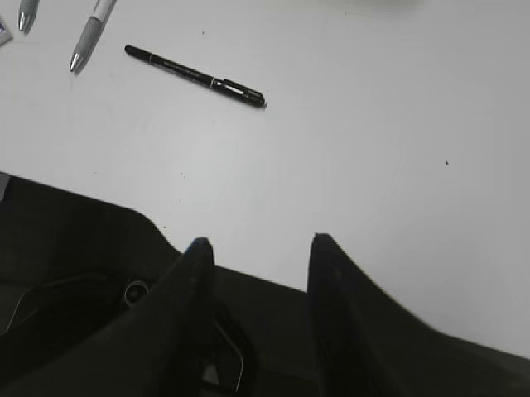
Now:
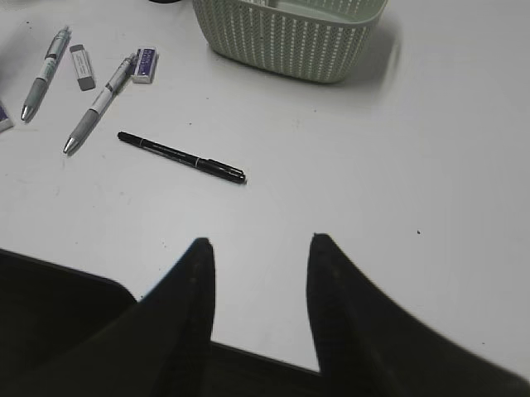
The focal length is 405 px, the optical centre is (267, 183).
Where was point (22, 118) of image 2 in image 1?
[20, 29]
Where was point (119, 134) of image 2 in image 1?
[126, 48]
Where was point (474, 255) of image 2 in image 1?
[501, 188]
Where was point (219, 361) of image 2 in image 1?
[240, 286]
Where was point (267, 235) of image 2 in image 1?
[286, 164]
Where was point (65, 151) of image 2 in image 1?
[71, 70]
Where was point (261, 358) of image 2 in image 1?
[279, 284]
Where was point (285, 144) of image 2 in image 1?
[307, 59]
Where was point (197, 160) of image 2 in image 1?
[212, 80]
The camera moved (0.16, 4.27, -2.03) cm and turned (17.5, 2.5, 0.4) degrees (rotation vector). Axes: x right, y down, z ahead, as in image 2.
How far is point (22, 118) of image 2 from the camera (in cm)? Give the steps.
Same point in image 1: (20, 29)
Lens distortion: small
Without the rotation = (20, 29) rotated by (-17.5, -2.5, -0.4) degrees = (11, 159)
Disparity in y = 159 - 118 = 41 px
Pixels from centre = 159 - 183 = -24 px
Depth = (focal length × move down - pixels from centre × move ahead) / disparity = (405 × 4.27 - (-24) × (-2.03)) / 41 = (1729.35 - 48.72) / 41 = 1680.63 / 41 = 41.0 cm
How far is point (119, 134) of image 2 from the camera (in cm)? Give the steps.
Same point in image 1: (126, 48)
Lens distortion: small
Without the rotation = (126, 48) rotated by (-17.5, -2.5, -0.4) degrees = (113, 176)
Disparity in y = 176 - 134 = 42 px
Pixels from centre = 176 - 183 = -7 px
Depth = (focal length × move down - pixels from centre × move ahead) / disparity = (405 × 4.27 - (-7) × (-2.03)) / 42 = (1729.35 - 14.21) / 42 = 1715.14 / 42 = 40.8 cm
